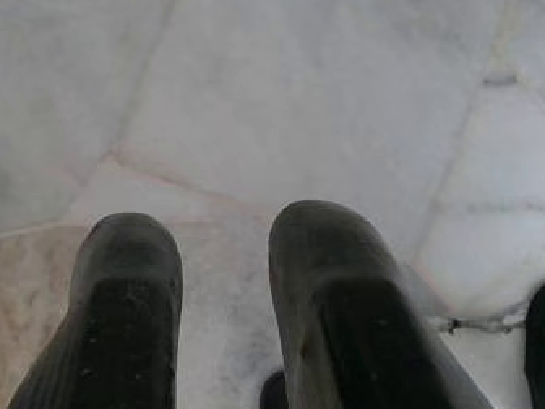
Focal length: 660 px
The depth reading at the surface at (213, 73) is 67.0 centimeters.
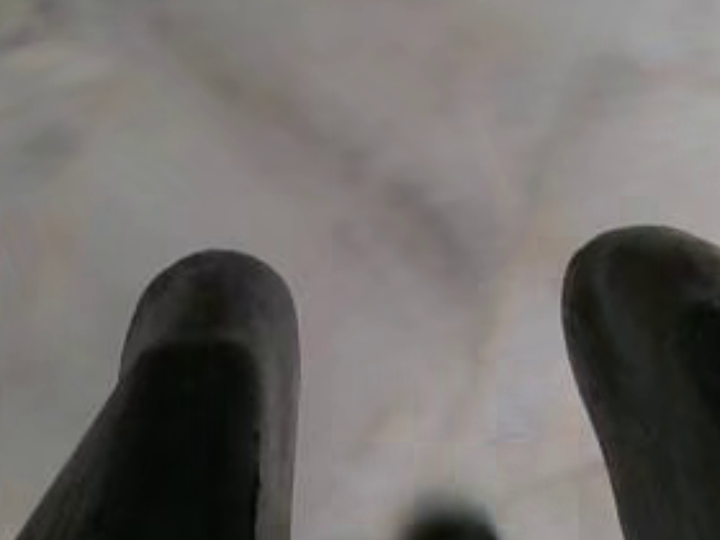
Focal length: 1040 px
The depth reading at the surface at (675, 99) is 66.4 centimeters.
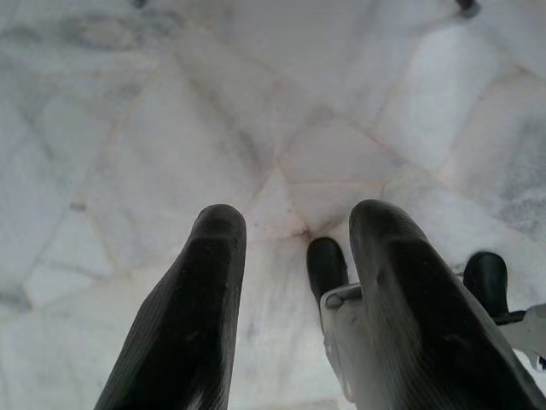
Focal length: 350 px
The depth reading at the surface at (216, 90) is 66.8 centimeters.
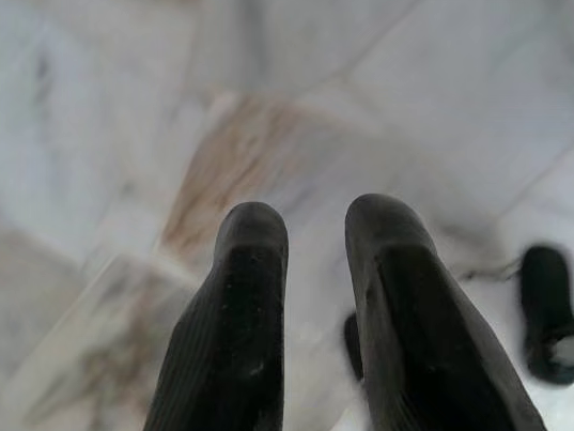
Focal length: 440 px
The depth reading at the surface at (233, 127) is 67.6 centimeters.
